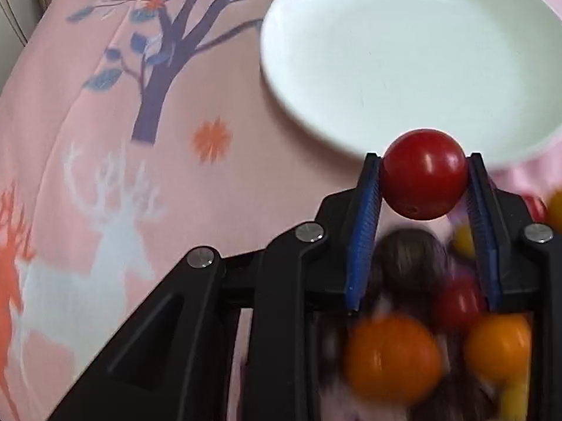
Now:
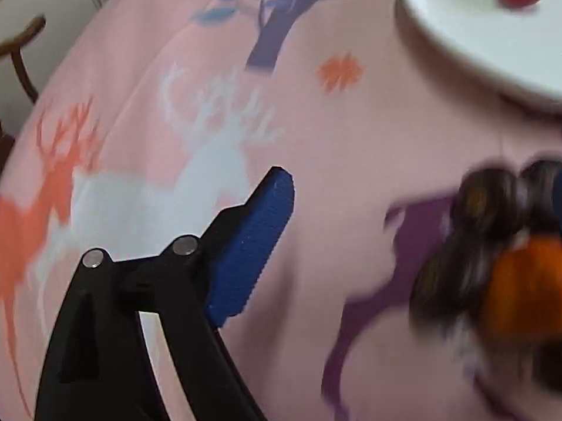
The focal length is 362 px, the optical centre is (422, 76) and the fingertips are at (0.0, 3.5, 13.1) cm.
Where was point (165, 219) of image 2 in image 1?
[91, 299]
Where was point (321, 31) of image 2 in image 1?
[194, 92]
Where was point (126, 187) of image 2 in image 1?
[56, 272]
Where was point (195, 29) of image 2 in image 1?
[88, 95]
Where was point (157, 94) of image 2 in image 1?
[63, 175]
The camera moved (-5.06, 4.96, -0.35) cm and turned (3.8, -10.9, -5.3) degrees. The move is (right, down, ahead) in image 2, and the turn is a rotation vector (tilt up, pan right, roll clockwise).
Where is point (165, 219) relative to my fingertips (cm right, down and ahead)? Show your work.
Match in image 1: (91, 299)
Lens distortion: too large to triangulate
Depth by eye ≈ 14.5 cm
Right of the camera ≈ -13.6 cm
Down from the camera ≈ 7.6 cm
From the fingertips = (right, down, depth) - fingertips = (-13.6, 7.6, 14.5) - (0.0, 3.5, 13.1) = (-13.6, 4.1, 1.4) cm
Between the fingers? no
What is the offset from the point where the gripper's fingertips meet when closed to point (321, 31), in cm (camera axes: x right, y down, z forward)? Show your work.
Match in image 1: (194, 92)
Lens distortion: large, but it mostly cancels out here
With the camera's turn undone = (194, 92) rotated by (-3.8, 10.9, 5.3) degrees = (279, 97)
Shift in y = 97 - 31 = 66 px
Pixels from centre = 97 - 76 = 21 px
Depth = (focal length · move down - pixels from centre · move ahead) / shift = (362 · 4.96 - 21 · (-0.35)) / 66 = (1795.52 - (-7.35)) / 66 = 1802.87 / 66 = 27.3 cm
Right of the camera ≈ -7.9 cm
Down from the camera ≈ -3.5 cm
From the fingertips = (right, down, depth) - fingertips = (-7.9, -3.5, 27.3) - (0.0, 3.5, 13.1) = (-7.9, -7.0, 14.2) cm
Between the fingers? no
